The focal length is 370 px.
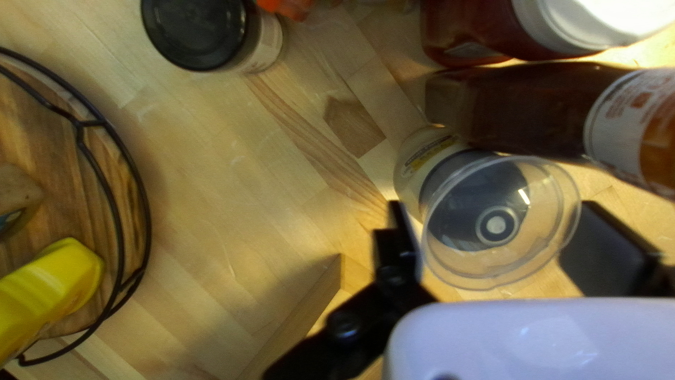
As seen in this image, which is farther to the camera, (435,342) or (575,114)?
(575,114)

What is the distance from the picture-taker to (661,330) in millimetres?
73

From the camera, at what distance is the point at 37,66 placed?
247mm

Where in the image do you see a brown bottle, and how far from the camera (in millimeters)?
(520, 112), 136 millimeters

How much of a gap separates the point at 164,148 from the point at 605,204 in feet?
1.113

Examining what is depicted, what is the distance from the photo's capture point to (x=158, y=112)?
0.887 feet

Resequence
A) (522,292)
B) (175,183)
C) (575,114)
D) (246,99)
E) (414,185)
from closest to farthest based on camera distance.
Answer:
(575,114), (414,185), (246,99), (175,183), (522,292)

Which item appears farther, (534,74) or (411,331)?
(534,74)

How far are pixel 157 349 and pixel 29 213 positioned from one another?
0.517 feet

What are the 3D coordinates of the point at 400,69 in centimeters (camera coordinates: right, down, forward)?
(4.5, -8.9, 25.7)

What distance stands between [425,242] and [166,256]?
0.237 meters

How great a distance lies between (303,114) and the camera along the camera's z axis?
26.9 centimetres

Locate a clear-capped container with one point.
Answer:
[497,225]

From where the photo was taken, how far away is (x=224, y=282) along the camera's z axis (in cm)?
31.3

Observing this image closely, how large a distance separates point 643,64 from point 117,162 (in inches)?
14.63

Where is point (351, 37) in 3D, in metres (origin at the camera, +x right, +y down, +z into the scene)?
(0.010, -0.109, 0.252)

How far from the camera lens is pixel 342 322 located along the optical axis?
99 mm

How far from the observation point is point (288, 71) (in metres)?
0.260

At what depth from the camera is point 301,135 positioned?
0.273 meters
